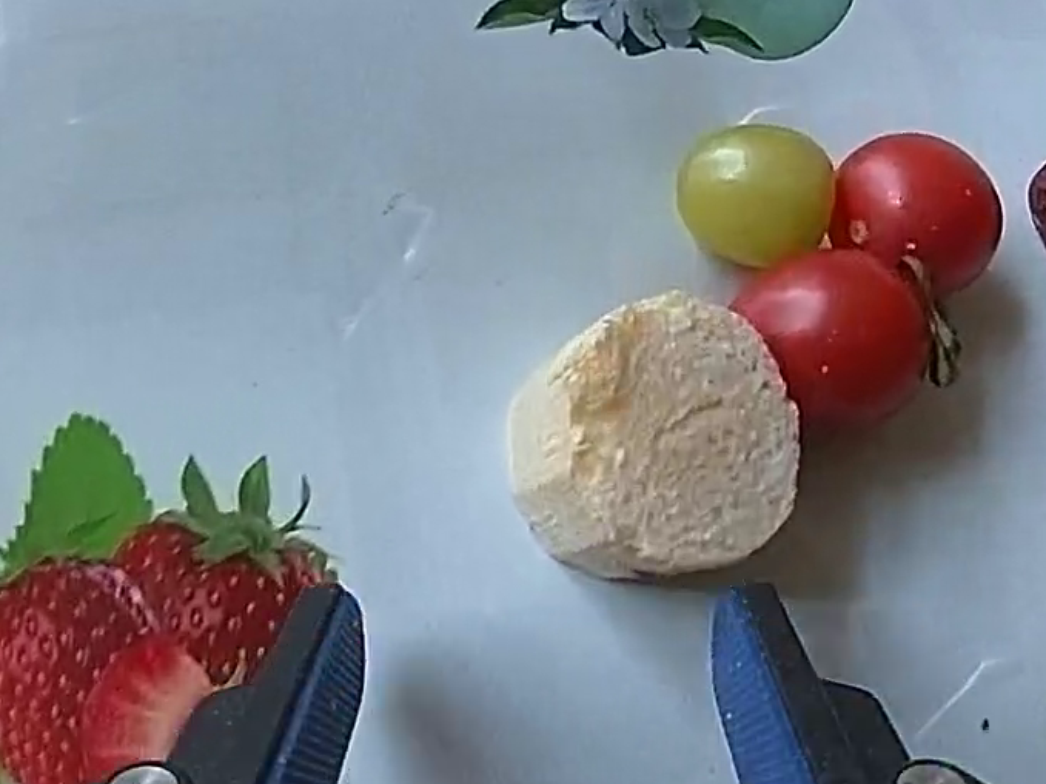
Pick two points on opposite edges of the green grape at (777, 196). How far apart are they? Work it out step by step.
Actual span ≈ 2.6 cm
Edge pixels: (677, 196), (832, 196)
Span in pixels = 832 - 677 = 155 px
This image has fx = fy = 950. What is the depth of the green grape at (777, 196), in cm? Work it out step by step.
Distance from the camera = focal length · actual span / span in pixels = 950 · 2.6 / 155 = 15.9 cm
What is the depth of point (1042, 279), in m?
0.168
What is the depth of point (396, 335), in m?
0.146
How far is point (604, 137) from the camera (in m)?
0.160
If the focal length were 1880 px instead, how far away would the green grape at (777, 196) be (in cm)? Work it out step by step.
Distance from the camera = focal length · actual span / span in pixels = 1880 · 2.6 / 155 = 31.5 cm
